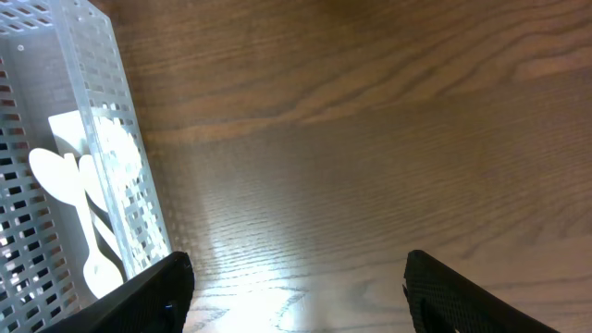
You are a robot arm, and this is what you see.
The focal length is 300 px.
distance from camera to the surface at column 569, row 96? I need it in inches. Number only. 12.1
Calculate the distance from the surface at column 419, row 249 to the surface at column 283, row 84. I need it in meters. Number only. 0.228
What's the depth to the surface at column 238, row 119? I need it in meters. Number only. 0.304
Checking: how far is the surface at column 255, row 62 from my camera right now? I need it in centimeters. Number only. 29.7
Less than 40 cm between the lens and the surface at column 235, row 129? Yes
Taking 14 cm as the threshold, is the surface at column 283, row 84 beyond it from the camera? Yes
